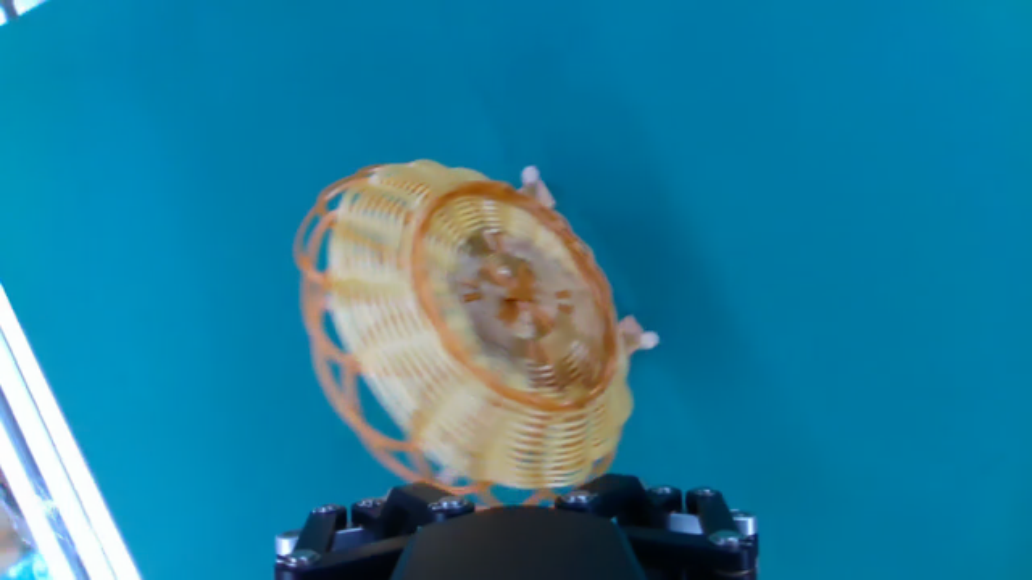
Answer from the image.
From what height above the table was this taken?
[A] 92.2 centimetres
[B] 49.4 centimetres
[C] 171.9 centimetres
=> [B] 49.4 centimetres
